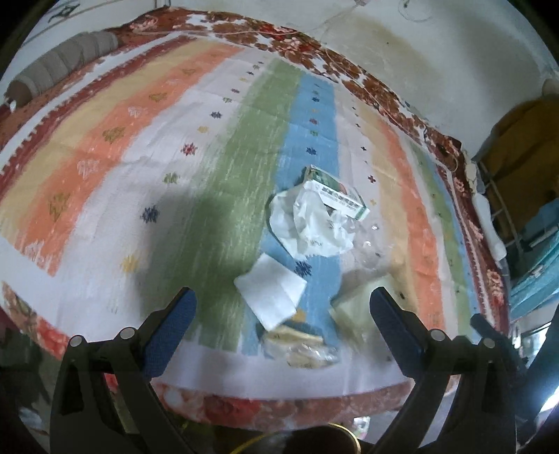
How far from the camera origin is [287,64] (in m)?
0.578

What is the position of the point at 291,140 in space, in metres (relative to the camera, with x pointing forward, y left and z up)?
(0.379, -0.017, 0.170)

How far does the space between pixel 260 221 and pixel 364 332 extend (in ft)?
0.627

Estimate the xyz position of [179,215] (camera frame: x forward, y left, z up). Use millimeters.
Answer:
(223, 117, 17)

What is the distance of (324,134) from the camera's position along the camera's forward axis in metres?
0.436

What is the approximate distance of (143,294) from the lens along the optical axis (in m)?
0.169

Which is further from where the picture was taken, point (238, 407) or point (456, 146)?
point (456, 146)

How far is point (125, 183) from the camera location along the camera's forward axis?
0.207 metres

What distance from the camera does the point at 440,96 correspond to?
0.761 metres

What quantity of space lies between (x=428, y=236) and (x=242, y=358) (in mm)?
496

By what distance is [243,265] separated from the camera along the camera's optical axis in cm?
23.2

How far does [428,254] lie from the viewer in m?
0.417

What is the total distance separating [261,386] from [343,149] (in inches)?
17.98

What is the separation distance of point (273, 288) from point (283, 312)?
0.029m

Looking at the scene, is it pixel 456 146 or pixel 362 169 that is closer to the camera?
pixel 362 169

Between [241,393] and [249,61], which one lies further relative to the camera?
[249,61]

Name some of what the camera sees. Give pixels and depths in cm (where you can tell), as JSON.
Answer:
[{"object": "striped bedspread", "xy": [115, 163], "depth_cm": 21.0}, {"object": "clear wrapper", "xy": [304, 349]}, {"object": "grey rolled bolster", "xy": [59, 69]}, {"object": "pale plastic bag", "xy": [353, 300], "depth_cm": 23.4}, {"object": "flat white tissue", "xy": [270, 295], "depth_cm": 22.0}]

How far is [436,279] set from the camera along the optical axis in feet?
1.290
